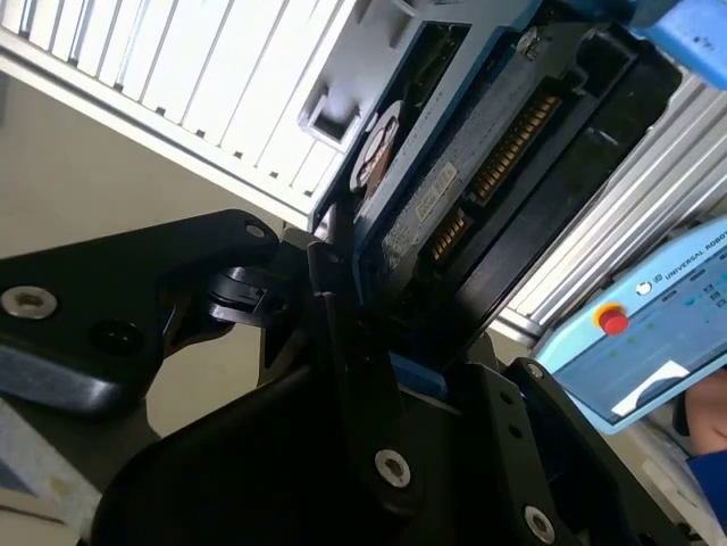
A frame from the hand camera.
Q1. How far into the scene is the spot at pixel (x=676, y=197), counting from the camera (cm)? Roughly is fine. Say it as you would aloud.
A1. Forty-nine centimetres

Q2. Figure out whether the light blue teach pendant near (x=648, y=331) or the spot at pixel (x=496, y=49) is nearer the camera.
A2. The spot at pixel (x=496, y=49)

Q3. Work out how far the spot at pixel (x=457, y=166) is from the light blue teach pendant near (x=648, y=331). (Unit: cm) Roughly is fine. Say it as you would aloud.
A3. Fifty-six centimetres

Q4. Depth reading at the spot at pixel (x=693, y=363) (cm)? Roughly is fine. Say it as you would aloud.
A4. Fifty-eight centimetres

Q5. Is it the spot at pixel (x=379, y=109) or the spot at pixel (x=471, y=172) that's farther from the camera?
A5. The spot at pixel (x=379, y=109)

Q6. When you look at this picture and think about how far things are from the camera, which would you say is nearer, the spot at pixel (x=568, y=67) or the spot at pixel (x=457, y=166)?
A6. The spot at pixel (x=568, y=67)

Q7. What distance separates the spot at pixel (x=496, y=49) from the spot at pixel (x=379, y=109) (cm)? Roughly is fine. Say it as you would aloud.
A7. Seven centimetres

